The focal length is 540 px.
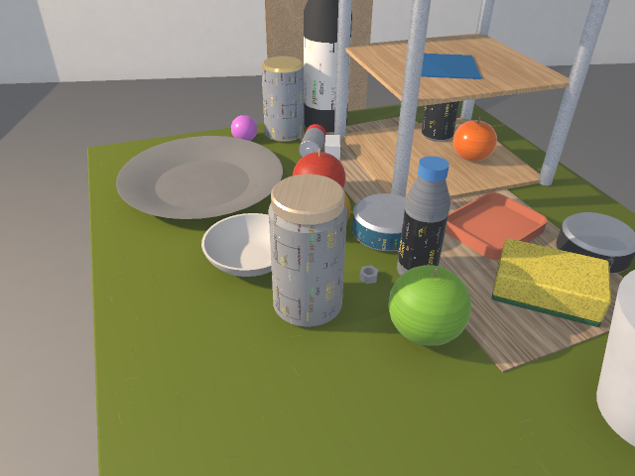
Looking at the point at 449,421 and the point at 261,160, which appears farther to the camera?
the point at 261,160

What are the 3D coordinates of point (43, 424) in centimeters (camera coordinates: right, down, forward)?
(-67.8, 46.2, 133.0)

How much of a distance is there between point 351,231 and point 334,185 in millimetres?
194

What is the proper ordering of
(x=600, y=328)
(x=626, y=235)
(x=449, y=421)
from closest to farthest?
(x=449, y=421) < (x=600, y=328) < (x=626, y=235)

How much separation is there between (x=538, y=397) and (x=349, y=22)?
0.566 m

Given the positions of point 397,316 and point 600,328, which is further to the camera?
point 600,328

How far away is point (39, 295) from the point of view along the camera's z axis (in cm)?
170.1

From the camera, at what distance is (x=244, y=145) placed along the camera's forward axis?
84.1cm

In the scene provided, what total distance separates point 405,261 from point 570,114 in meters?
0.327

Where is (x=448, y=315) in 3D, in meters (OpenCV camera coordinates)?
(0.121, 0.072, 0.495)

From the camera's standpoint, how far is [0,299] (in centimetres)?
168.1

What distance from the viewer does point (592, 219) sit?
0.655 meters

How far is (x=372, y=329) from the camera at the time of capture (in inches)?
21.88

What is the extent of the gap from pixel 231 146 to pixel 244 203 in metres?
0.169

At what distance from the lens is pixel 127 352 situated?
528 mm

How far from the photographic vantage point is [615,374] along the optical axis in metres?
0.439

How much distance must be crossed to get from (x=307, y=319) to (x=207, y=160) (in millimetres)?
385

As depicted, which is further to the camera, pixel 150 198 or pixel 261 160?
pixel 261 160

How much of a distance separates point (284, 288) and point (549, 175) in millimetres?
462

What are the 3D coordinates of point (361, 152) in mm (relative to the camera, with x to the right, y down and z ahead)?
(70, -135, 848)

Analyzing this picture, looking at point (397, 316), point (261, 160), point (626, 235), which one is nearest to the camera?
point (397, 316)

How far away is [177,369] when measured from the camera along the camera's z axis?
51.2 cm

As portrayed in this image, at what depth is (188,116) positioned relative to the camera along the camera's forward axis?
2.779 metres
